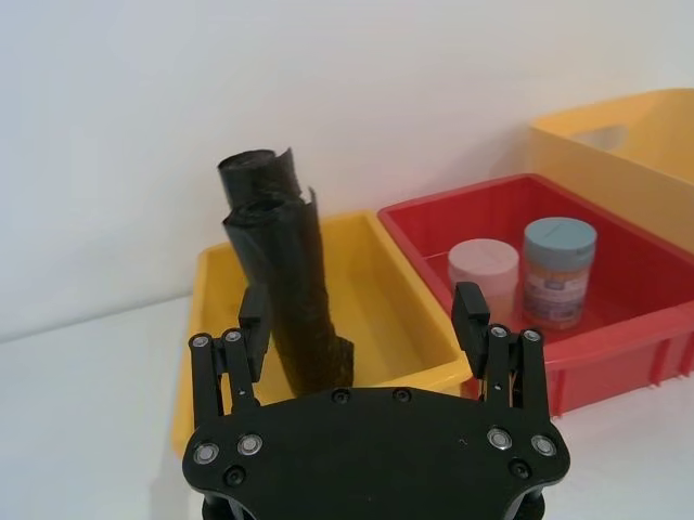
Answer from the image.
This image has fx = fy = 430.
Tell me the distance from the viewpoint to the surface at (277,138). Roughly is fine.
Maybe 0.42 metres.
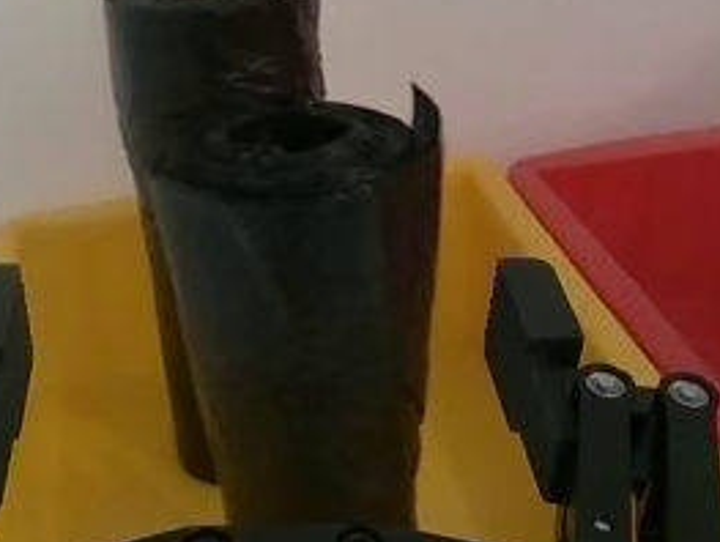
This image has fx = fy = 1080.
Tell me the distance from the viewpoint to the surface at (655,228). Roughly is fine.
Maybe 0.44 metres.
